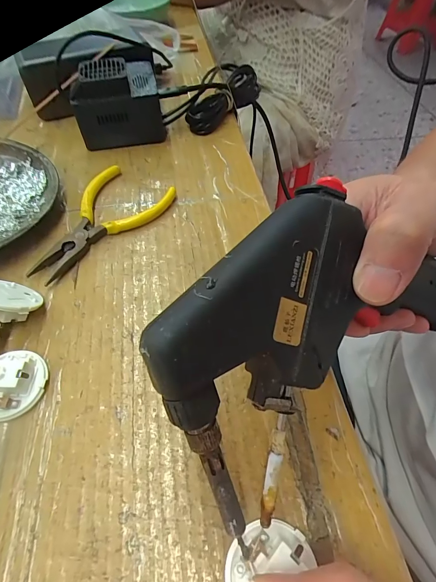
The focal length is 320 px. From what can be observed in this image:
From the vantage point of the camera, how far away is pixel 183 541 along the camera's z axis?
145 mm

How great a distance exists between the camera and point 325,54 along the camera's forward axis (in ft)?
2.176

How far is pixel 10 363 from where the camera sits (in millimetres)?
173

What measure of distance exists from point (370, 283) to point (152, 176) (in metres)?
0.220

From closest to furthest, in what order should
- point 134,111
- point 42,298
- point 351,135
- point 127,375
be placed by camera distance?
point 127,375 → point 42,298 → point 134,111 → point 351,135

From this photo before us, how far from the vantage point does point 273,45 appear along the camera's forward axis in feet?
2.066

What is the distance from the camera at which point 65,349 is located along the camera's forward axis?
19.5 cm

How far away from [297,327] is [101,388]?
0.388ft

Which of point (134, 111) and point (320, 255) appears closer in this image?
point (320, 255)

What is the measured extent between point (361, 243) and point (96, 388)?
158mm

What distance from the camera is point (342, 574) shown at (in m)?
0.108

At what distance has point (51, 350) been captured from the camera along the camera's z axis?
194mm

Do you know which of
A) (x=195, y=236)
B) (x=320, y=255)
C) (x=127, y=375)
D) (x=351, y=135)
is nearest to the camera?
(x=320, y=255)

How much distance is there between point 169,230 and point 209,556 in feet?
0.658

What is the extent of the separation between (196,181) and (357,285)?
190 mm

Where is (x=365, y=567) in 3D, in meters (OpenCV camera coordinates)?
(0.064, 0.120, 0.141)

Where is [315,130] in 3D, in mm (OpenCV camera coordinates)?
(220, -363, 731)

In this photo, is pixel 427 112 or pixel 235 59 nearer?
pixel 235 59

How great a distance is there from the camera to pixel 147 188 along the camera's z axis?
0.282m

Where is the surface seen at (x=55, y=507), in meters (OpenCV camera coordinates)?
(-0.076, 0.101, 0.151)

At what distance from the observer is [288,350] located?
12.7 centimetres

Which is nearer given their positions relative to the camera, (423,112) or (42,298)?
(42,298)

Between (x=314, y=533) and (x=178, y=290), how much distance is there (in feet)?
0.497
